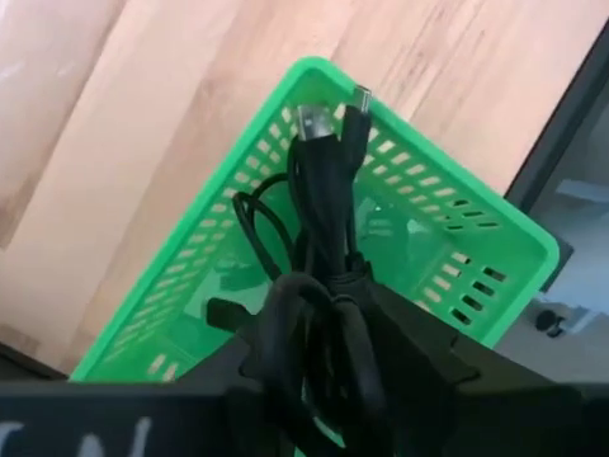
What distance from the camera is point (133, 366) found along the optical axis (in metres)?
0.18

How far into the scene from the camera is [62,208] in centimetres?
19.6

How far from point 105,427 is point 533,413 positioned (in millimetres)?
42

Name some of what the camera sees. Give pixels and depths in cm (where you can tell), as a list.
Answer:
- bundled black USB cable [322,241]
- green perforated plastic basket [468,272]: 17.2 cm

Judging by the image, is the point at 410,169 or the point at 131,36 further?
the point at 131,36

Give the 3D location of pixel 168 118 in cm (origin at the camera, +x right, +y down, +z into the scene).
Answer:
(-6.5, -5.2, 19.4)

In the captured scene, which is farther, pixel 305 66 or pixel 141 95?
pixel 141 95

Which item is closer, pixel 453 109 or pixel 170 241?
pixel 170 241

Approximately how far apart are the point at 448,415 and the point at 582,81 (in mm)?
208

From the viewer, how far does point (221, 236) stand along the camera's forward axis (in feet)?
0.63

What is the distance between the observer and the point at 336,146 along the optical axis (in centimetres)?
13.1

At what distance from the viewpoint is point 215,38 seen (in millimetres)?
192

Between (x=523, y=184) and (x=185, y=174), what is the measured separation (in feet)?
0.54

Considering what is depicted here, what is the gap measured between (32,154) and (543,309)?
1143 millimetres

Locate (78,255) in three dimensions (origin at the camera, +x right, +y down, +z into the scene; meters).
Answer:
(-0.111, 0.013, 0.199)

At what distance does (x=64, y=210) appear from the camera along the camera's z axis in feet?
0.64

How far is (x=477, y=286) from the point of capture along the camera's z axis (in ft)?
0.58

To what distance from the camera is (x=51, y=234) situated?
0.20 metres
